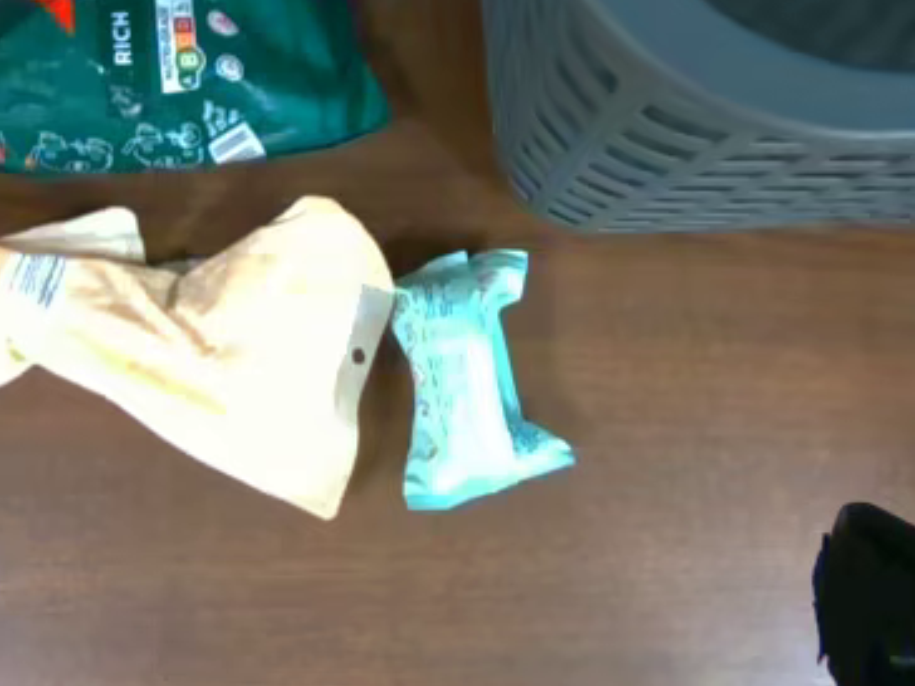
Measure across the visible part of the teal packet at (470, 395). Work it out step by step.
Physical size: about 11.4 cm
Opposite edges: (438, 259), (493, 492)
Size in the image = sqrt((493 - 438)^2 + (492 - 259)^2) = 239 px
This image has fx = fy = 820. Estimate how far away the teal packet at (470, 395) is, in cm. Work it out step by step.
Depth = focal length * physical size / size in the image = 820 * 11.4 / 239 = 39.1 cm
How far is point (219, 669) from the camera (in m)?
0.383
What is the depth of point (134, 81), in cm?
36.2
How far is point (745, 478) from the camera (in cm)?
42.7
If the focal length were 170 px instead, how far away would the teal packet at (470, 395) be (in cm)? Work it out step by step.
Depth = focal length * physical size / size in the image = 170 * 11.4 / 239 = 8.1 cm
